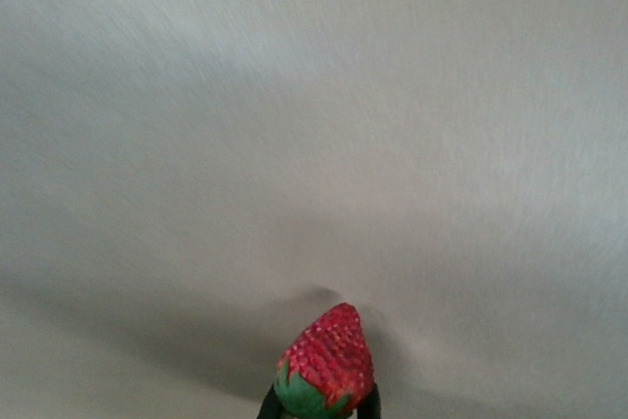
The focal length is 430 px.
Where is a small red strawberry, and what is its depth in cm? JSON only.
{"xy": [324, 372], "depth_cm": 12.7}
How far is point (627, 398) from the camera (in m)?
0.164
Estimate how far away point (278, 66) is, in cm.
13.9
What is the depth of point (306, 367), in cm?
12.8
